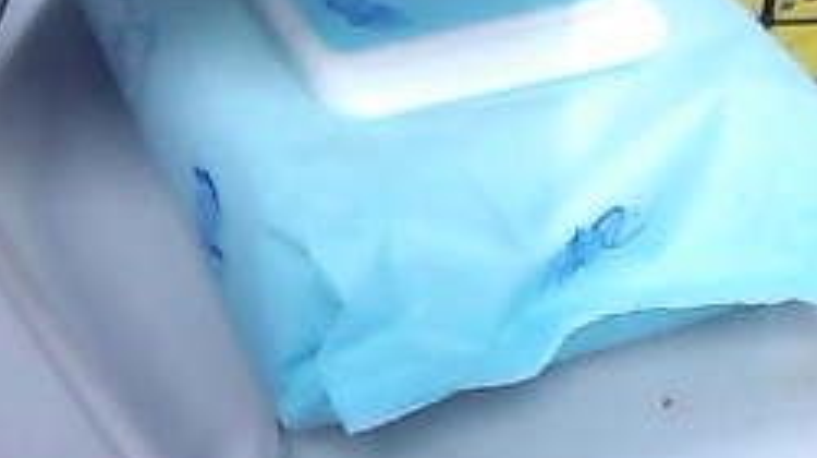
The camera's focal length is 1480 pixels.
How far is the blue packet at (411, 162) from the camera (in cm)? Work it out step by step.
Physical size ≈ 11.4 cm
Endpoints: (196, 234), (779, 41)
Apparent size = √((779 − 196)² + (234 − 41)²) = 614 px
Distance = focal length × physical size / apparent size = 1480 × 11.4 / 614 = 27.5 cm
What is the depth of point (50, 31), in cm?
36.1
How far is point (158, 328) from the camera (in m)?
0.28
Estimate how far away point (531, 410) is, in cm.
27.0
